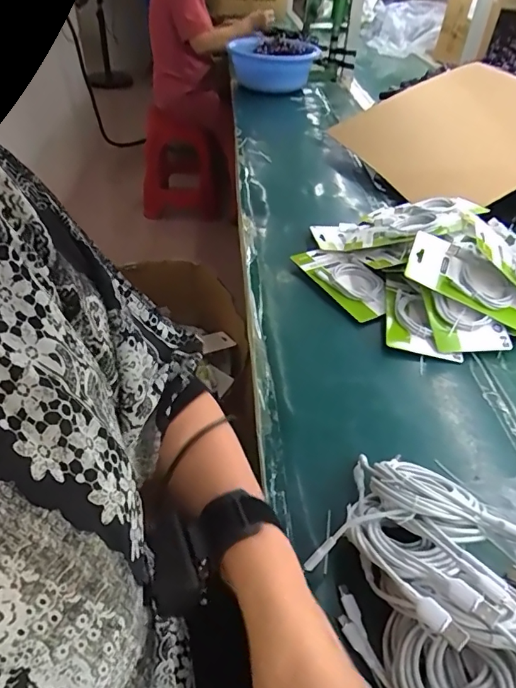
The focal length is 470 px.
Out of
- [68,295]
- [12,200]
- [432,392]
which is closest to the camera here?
[12,200]

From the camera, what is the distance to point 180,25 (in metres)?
1.863

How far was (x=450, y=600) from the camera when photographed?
1.022 ft

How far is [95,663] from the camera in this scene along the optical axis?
22.3cm

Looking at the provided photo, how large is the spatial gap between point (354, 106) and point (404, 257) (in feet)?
3.468

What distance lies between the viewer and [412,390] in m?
0.577

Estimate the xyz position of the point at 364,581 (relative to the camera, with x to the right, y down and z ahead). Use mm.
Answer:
(87, 193, 382)

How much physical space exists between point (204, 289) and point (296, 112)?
0.701m

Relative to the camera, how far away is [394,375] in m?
0.592

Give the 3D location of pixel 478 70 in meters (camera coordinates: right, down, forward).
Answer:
(0.559, -0.693, 1.191)

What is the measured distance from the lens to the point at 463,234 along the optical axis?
700 millimetres

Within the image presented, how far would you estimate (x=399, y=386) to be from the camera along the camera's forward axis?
57.7 centimetres

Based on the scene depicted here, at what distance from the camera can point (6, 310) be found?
0.218 meters

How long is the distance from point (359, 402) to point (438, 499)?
20.5 cm

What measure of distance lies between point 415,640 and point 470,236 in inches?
22.14

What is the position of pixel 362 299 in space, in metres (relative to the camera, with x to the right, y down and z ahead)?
(0.152, -0.066, 0.687)

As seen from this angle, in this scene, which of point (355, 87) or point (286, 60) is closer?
point (286, 60)

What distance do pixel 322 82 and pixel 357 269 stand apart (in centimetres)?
142.0

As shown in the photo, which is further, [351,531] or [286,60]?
[286,60]

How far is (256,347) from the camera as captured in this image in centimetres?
60.4

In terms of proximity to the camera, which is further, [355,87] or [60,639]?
[355,87]

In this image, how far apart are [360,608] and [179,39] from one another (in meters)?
2.141

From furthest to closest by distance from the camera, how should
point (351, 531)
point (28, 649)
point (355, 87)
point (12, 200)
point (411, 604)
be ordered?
point (355, 87) → point (351, 531) → point (411, 604) → point (12, 200) → point (28, 649)
